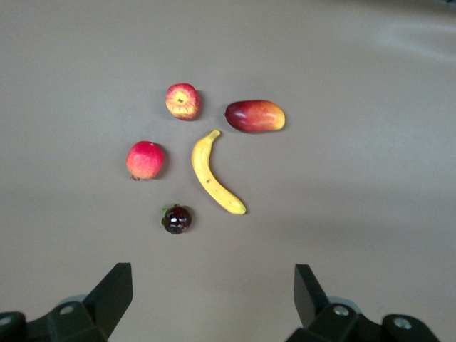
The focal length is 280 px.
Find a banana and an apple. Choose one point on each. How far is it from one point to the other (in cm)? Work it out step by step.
Banana: at (224, 197), depth ≈ 58.7 cm
Apple: at (182, 96), depth ≈ 54.4 cm
Offset across the image ≈ 21.8 cm
Depth offset = 58.7 - 54.4 = 4.3 cm
Distance = sqrt(offset across the image^2 + depth offset^2) = sqrt(21.8^2 + 4.3^2) = 22.2 cm
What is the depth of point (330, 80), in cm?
58.8
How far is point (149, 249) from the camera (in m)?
0.640
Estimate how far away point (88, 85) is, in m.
0.612
